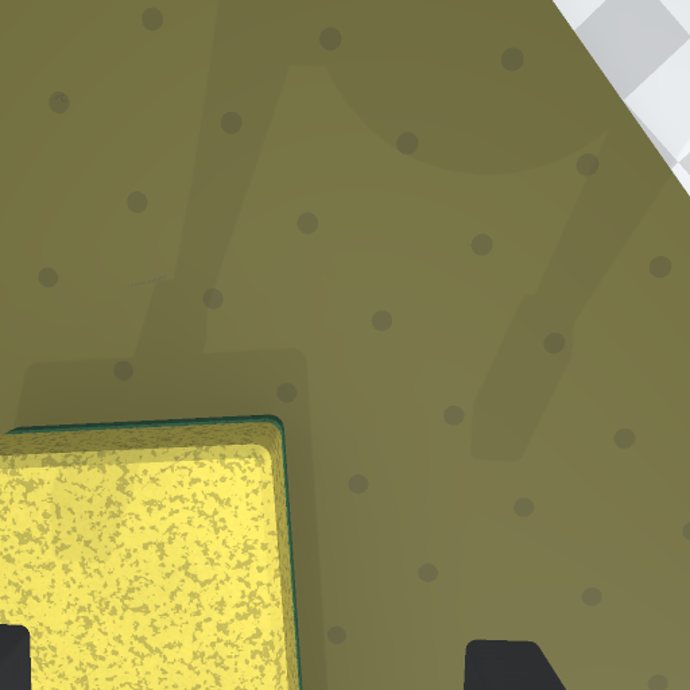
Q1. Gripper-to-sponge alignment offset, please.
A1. 2.3 centimetres to the left; 0.6 centimetres up

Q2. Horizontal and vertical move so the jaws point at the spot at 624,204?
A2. 7.3 centimetres to the right; 7.6 centimetres up

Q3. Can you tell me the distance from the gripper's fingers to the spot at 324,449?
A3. 5.4 centimetres

